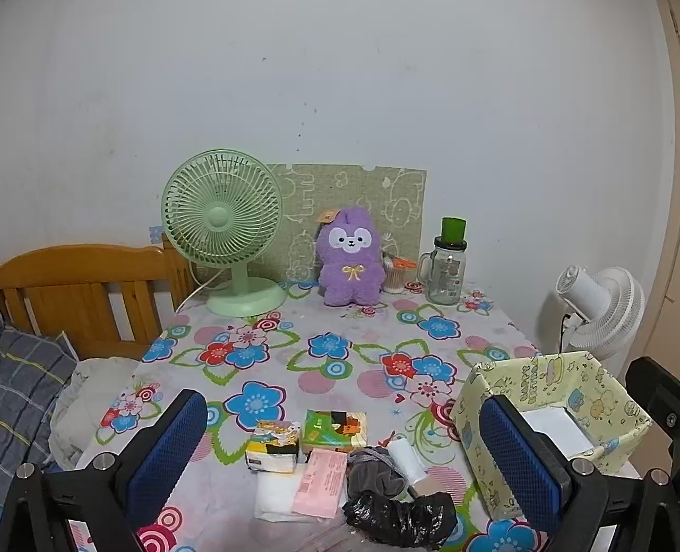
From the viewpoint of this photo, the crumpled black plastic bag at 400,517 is 9 inches away.
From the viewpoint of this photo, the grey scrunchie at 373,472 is 11 inches away.
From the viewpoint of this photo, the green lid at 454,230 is 26 inches away.
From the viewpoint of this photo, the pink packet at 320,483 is 10 inches away.
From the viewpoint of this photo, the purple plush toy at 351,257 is 27 inches away.
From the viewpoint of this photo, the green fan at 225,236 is 21 inches away.
